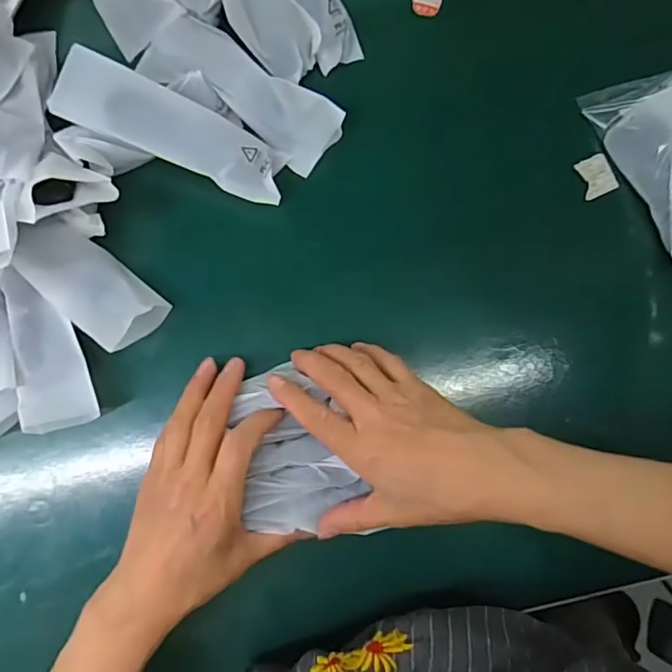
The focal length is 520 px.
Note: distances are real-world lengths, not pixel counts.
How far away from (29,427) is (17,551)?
0.094 meters

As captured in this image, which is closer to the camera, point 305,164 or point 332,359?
point 332,359

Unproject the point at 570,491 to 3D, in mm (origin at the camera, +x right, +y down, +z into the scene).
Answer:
(124, 83, 278)

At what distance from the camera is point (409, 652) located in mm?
300

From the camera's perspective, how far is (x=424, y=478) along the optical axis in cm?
30.1

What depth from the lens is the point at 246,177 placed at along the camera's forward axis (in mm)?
366

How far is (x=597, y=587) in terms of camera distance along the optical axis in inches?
13.65

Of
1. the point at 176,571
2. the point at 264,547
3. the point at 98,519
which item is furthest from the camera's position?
the point at 98,519

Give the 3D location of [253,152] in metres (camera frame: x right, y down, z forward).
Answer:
(-0.058, -0.129, 0.367)

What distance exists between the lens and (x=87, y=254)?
0.357 m

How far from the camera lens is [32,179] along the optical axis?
320mm

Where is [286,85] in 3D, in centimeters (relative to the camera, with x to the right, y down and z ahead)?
(-3.5, -17.9, 37.6)

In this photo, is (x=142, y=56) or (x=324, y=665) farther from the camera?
(x=142, y=56)

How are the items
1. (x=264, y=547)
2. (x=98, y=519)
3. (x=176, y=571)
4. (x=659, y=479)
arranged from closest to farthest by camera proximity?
(x=659, y=479) → (x=176, y=571) → (x=264, y=547) → (x=98, y=519)

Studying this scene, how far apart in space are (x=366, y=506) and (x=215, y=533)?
92mm

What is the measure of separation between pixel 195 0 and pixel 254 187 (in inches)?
5.78

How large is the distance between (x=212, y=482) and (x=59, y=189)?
212 millimetres

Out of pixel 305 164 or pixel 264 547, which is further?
pixel 305 164

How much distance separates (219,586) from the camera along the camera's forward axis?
31.7 cm

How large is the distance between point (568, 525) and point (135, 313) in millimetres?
290

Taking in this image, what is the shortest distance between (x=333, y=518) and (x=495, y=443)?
0.371 feet

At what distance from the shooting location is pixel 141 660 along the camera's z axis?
0.971 feet

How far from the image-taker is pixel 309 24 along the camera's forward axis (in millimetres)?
384
